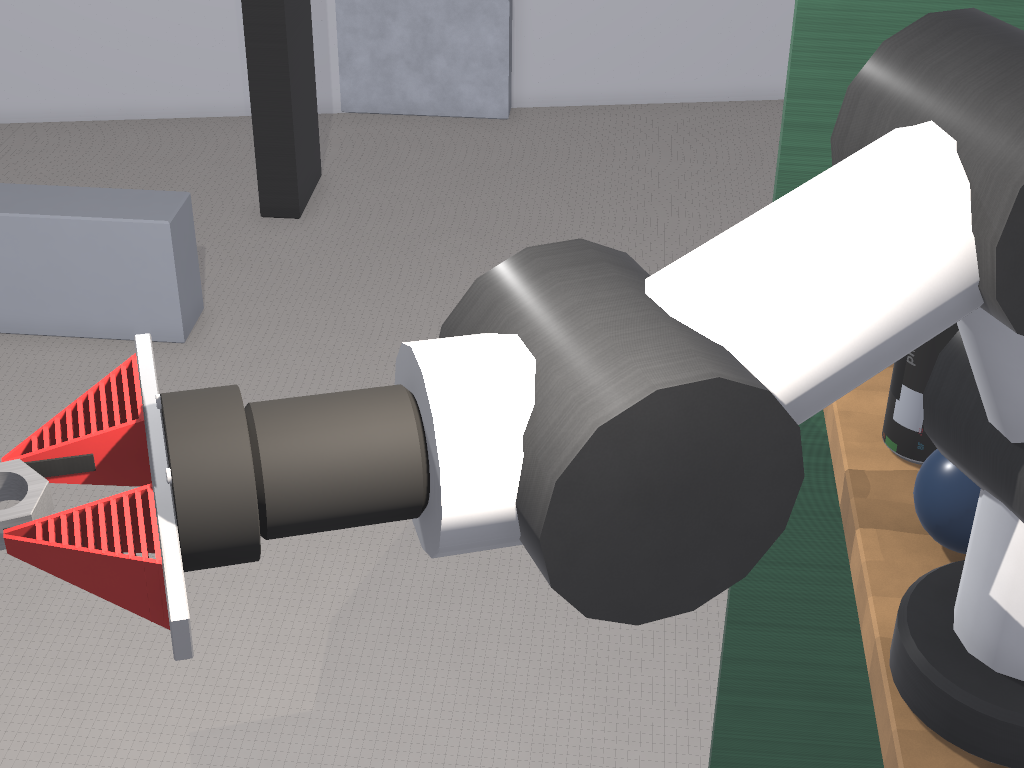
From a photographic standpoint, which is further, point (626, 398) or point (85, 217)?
point (85, 217)

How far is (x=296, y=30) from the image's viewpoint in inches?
120.05

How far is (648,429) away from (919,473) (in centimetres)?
41.5

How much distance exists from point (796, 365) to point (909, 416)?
41.8 centimetres

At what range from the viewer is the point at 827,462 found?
1.467 metres

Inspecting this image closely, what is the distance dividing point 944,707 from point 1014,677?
0.036 m

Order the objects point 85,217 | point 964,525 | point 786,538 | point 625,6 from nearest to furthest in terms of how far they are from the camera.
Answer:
point 964,525, point 786,538, point 85,217, point 625,6

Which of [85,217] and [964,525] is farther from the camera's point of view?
[85,217]

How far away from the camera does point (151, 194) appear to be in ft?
8.811

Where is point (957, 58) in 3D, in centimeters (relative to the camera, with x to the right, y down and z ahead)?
(16.8, -12.3, 54.7)

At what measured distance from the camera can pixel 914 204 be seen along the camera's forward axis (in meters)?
0.515

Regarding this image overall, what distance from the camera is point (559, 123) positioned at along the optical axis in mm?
3676

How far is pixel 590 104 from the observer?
378.2cm

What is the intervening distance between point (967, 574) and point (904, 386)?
20.5 centimetres

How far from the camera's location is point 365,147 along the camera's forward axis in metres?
3.532

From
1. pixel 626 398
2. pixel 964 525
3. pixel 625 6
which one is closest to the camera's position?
pixel 626 398

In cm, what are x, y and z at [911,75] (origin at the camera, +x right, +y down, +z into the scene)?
(15.3, -11.8, 55.6)

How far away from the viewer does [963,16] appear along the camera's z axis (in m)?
0.573

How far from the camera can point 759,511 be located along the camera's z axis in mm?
494

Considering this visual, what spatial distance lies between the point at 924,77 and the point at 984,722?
0.313 metres

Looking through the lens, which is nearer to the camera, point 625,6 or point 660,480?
point 660,480

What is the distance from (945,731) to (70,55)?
3294 mm

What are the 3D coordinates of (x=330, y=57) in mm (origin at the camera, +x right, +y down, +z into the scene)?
(-455, -819, 3642)
